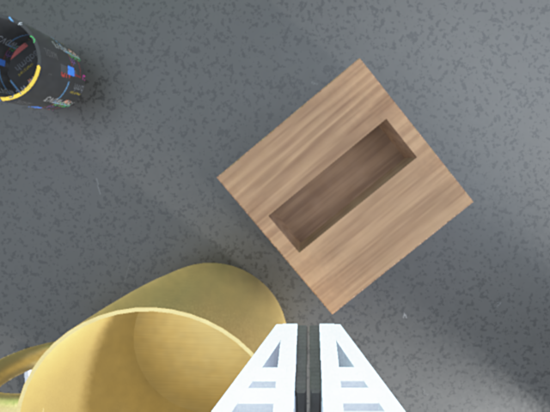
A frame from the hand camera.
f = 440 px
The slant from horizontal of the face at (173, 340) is 0°.
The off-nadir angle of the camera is 7°.
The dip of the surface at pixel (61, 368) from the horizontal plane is 89°.
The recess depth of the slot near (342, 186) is 26 millimeters.
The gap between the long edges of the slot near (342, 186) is 21 millimeters.
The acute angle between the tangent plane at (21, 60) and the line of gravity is 90°.
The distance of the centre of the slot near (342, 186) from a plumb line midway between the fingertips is 35 millimeters.
